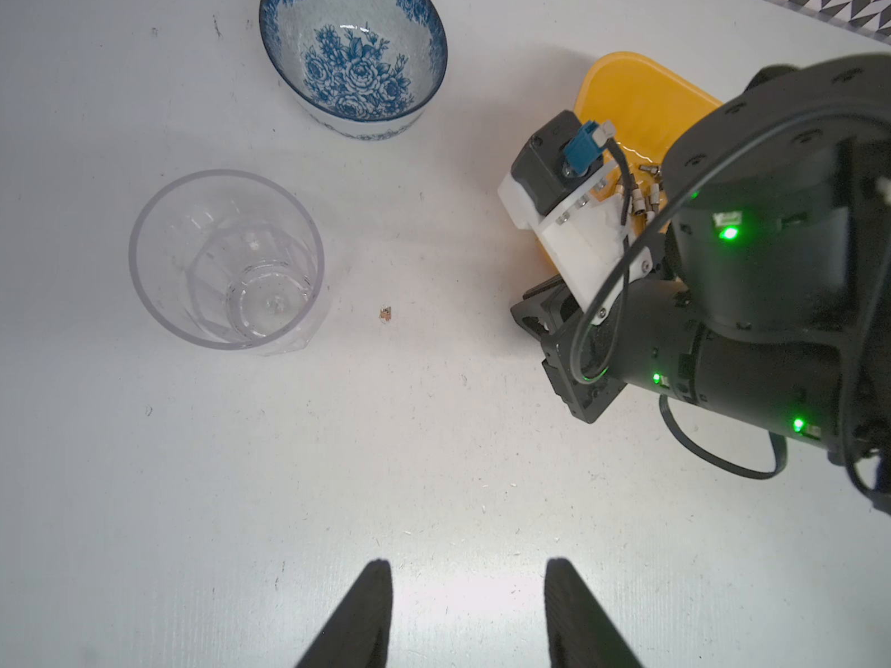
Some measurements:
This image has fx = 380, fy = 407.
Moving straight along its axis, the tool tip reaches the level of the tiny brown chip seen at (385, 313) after 20 centimetres.
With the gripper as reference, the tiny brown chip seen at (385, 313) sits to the left.
